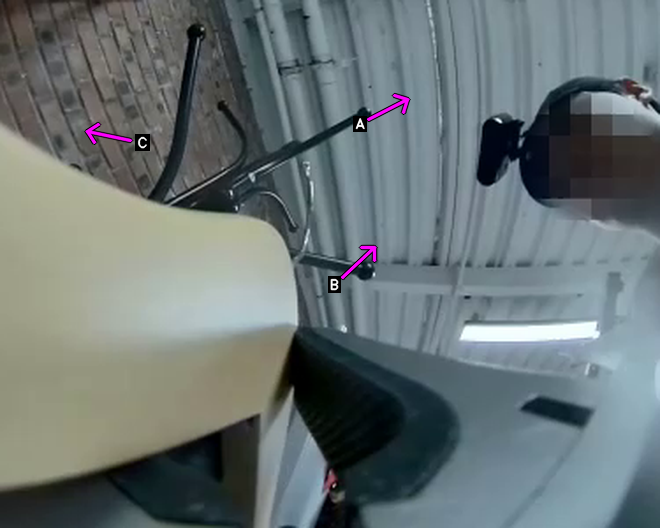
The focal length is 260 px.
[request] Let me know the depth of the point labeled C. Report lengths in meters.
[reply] roughly 0.43 m
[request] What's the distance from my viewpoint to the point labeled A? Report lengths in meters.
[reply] roughly 1.37 m
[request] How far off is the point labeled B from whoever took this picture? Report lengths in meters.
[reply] roughly 2.18 m
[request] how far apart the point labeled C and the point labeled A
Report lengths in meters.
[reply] roughly 1.57 m
